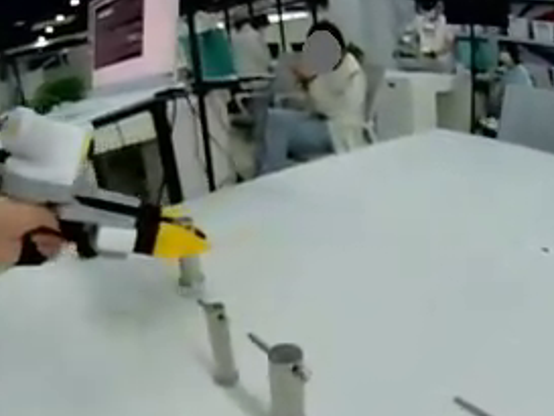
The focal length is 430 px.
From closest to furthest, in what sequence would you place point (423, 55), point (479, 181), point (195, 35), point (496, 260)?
point (496, 260)
point (479, 181)
point (195, 35)
point (423, 55)

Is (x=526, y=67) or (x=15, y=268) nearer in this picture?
(x=15, y=268)

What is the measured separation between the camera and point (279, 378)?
0.22 meters

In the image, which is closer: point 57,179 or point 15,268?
point 57,179

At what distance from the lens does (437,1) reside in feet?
16.60

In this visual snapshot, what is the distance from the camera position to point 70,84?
2969 millimetres

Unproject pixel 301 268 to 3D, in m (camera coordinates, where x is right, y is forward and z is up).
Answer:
(0.026, 0.441, -0.062)

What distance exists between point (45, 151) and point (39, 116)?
0.03 meters

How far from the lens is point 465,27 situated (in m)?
3.91

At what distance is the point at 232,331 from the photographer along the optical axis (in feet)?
1.13

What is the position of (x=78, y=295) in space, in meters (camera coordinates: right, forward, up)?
(-0.213, 0.418, -0.089)

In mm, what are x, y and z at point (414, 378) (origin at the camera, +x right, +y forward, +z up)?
(101, 277, -117)

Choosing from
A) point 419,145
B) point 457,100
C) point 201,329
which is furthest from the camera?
point 457,100

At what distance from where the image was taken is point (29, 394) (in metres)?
0.27

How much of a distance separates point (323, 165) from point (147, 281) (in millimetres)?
467

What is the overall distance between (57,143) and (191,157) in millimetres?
1980

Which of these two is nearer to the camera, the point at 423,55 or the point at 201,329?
the point at 201,329

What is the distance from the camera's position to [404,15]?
5382mm

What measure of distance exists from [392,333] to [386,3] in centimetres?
624.3

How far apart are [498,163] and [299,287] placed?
0.62m

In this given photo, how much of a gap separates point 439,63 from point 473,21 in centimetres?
92.8

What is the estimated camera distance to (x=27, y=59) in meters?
4.68

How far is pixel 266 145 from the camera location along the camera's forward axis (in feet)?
7.47
